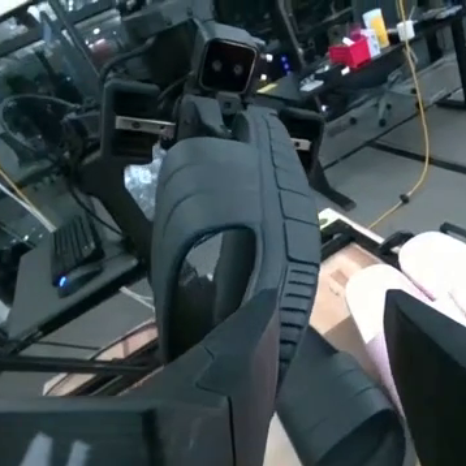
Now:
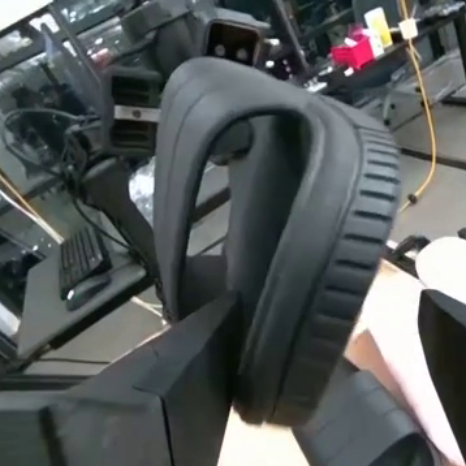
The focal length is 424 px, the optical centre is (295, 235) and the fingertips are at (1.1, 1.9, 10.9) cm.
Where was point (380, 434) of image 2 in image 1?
[356, 409]
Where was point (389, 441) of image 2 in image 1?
[365, 416]
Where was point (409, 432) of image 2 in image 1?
[383, 409]
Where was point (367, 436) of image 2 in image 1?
[344, 411]
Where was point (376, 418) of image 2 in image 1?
[353, 395]
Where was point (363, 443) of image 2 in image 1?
[341, 416]
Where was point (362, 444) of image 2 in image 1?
[340, 418]
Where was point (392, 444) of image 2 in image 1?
[367, 418]
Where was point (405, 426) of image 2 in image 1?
[379, 403]
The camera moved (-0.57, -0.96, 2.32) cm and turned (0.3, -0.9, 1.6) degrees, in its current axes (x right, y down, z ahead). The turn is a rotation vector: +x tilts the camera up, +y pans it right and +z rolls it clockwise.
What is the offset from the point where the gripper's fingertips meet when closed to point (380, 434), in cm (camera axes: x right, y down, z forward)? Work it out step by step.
Match in image 1: (356, 409)
Lens distortion: small
With the camera's turn undone = (356, 409) rotated by (-0.3, 0.9, -1.6) degrees = (368, 410)
Shift in y = 410 − 434 = -24 px
Pixels from centre = 410 − 235 = 175 px
Depth = (focal length × move down − pixels from centre × move ahead) / shift = (424 × (-0.96) − 175 × 2.32) / (-24) = (-407.04 − 406) / (-24) = -813.04 / (-24) = 33.9 cm
Right of the camera = (x − centre x) × depth / focal length = (380 − 295) × 33.9 / 424 = 6.8 cm
Down from the camera = (y − centre y) × depth / focal length = (434 − 235) × 33.9 / 424 = 15.9 cm
From the fingertips = (right, down, depth) − fingertips = (6.8, 15.9, 33.9) − (1.1, 1.9, 10.9) = (5.7, 14.0, 23.0) cm
Between the fingers? no
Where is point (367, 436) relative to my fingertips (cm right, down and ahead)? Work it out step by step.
Match in image 1: (344, 411)
Lens distortion: small
With the camera's turn undone = (344, 411) rotated by (-0.3, 0.9, -1.6) degrees = (356, 412)
Shift in y = 412 − 436 = -24 px
Pixels from centre = 412 − 235 = 177 px
Depth = (focal length × move down − pixels from centre × move ahead) / shift = (424 × (-0.96) − 177 × 2.32) / (-24) = (-407.04 − 410.64) / (-24) = -817.68 / (-24) = 34.1 cm
Right of the camera ≈ 5.9 cm
Down from the camera ≈ 16.3 cm
From the fingertips = (right, down, depth) − fingertips = (5.9, 16.3, 34.1) − (1.1, 1.9, 10.9) = (4.8, 14.4, 23.2) cm
Between the fingers? no
